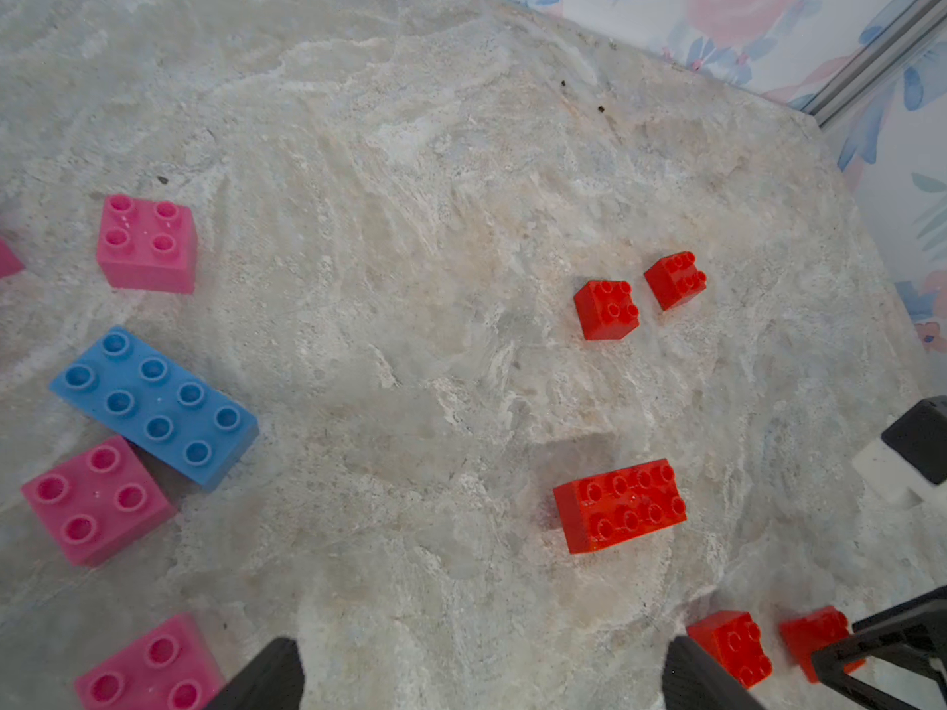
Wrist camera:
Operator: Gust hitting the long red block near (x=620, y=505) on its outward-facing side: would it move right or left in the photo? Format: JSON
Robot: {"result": "left"}
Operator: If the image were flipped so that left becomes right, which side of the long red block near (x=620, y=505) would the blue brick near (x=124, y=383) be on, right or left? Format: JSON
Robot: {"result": "right"}
